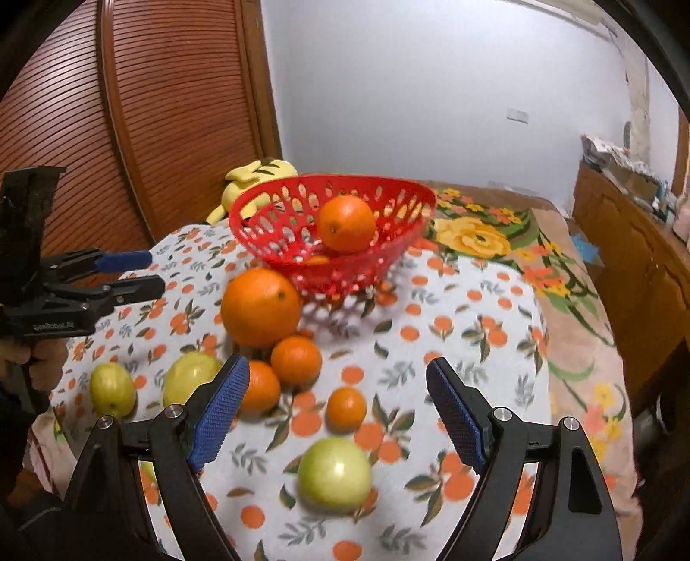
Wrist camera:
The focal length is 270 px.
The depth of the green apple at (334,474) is 13 cm.
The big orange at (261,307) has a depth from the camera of 21 cm.
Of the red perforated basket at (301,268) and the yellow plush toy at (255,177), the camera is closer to the red perforated basket.
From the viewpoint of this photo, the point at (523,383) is 20 cm away.
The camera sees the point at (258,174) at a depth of 106 cm.
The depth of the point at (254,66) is 93 cm.
